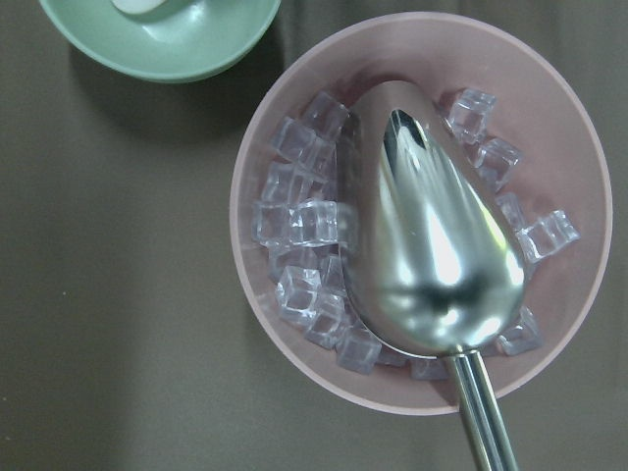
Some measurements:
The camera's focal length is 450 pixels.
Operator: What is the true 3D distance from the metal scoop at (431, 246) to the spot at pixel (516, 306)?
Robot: About 5.2 cm
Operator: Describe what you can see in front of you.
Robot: A pink bowl holding clear, ice-like cubes sits on a dark, brownish-grey surface, with a shiny metal scoop resting on top of the cubes. Part of a pale green bowl with something white in it is visible at the top left.
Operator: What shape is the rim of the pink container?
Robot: The rim of the pink container is round.
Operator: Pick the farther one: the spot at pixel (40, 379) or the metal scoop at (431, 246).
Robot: The spot at pixel (40, 379)
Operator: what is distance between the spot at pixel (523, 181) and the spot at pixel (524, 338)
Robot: About 9.9 cm
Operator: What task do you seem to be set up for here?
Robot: It looks like a task of scooping clear, ice-like cubes with a metal scoop.
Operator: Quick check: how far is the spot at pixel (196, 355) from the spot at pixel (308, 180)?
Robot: About 14.1 cm
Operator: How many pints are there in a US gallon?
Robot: Eight pints.
